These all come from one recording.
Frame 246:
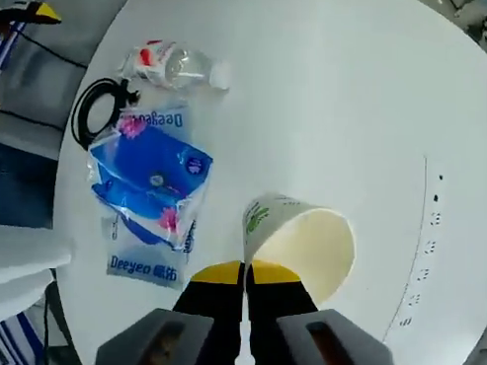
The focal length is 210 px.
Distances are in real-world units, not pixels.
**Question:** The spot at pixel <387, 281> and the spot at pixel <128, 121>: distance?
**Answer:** approximately 38.1cm

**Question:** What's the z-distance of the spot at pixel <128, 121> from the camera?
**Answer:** approximately 21.2cm

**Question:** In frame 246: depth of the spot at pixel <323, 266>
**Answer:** approximately 10.8cm

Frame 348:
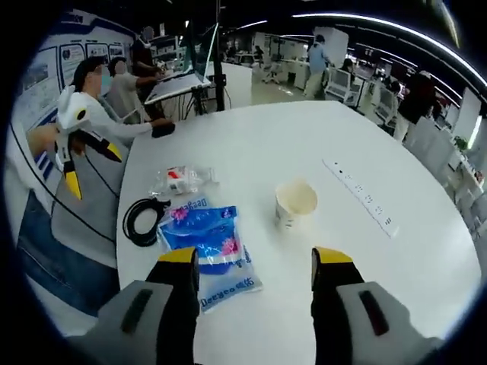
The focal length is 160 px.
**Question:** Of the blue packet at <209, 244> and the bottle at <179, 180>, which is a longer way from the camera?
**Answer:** the bottle

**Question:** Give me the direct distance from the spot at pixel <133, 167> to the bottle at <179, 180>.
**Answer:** approximately 25.0cm

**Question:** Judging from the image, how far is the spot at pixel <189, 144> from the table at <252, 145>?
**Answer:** approximately 20.3cm

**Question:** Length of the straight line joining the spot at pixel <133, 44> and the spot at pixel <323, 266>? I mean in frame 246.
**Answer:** approximately 38.9cm

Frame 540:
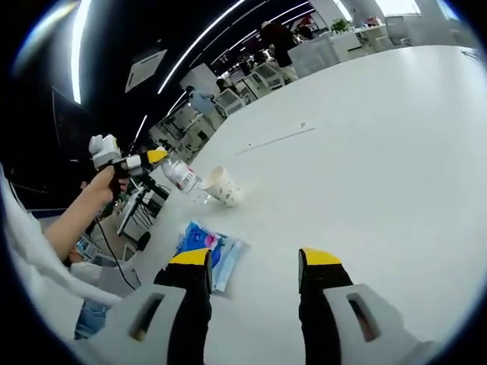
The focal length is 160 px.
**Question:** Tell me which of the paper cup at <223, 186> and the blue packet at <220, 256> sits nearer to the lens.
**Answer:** the blue packet

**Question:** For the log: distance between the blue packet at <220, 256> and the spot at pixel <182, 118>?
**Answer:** approximately 557.9cm

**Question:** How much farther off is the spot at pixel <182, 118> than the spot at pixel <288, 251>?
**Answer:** approximately 474.9cm

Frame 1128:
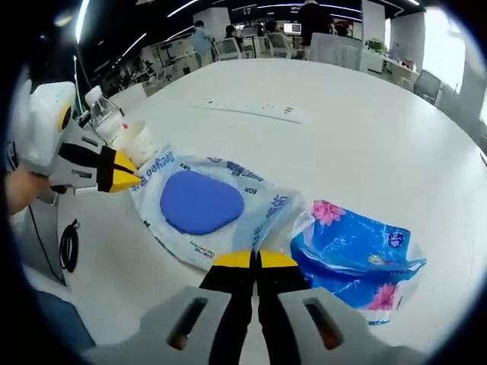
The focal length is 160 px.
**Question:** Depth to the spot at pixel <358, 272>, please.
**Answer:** approximately 9.6cm

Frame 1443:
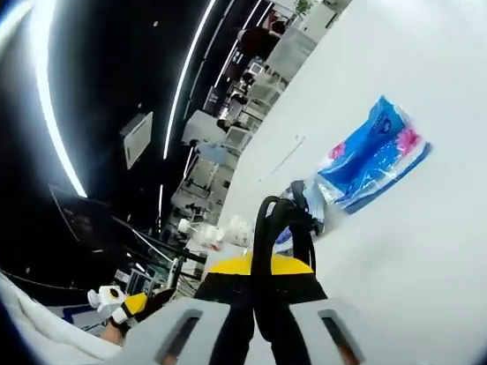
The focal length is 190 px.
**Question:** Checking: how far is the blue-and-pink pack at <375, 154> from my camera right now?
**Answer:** approximately 16.9cm

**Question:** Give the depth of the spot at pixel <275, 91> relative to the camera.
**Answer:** approximately 254.8cm

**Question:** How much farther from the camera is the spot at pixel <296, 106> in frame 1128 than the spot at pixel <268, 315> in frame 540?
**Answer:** 13.3cm

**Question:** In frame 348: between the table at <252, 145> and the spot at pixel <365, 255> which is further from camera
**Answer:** the table at <252, 145>

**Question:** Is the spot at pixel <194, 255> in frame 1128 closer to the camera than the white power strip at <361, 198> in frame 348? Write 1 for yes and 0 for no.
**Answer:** 1

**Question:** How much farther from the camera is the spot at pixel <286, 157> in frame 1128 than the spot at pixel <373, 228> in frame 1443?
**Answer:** 6.1cm

